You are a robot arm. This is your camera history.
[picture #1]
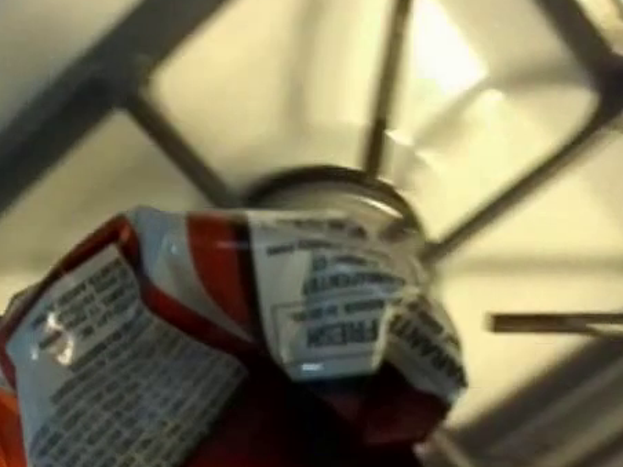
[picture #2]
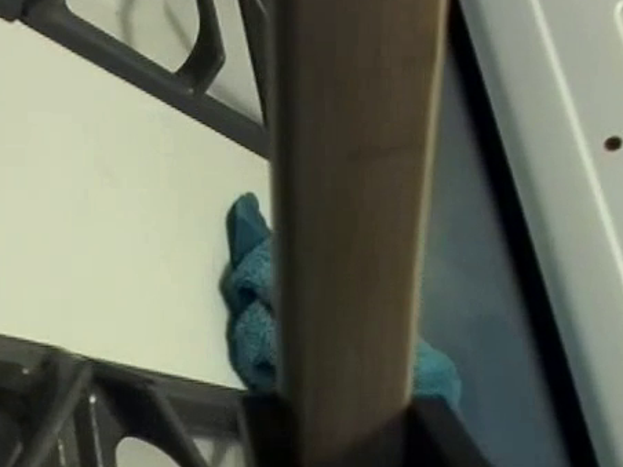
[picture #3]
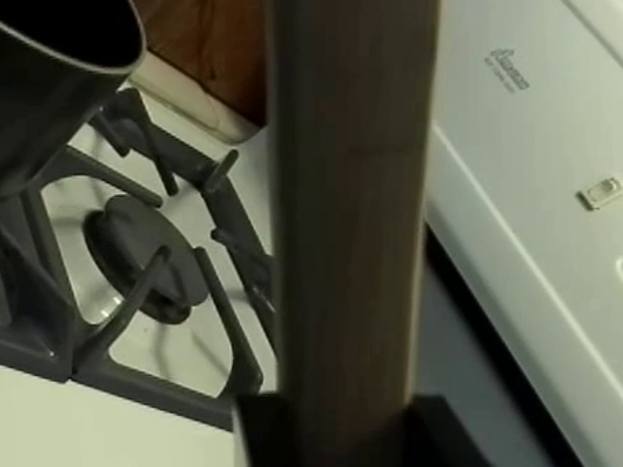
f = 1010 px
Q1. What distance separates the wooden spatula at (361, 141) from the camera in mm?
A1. 134

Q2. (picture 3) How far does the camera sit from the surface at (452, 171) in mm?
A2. 656

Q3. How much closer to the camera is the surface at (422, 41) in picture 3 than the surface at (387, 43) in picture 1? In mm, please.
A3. 191

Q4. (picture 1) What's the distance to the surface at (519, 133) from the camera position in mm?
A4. 374

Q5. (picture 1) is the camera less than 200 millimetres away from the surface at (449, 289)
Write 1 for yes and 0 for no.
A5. 0

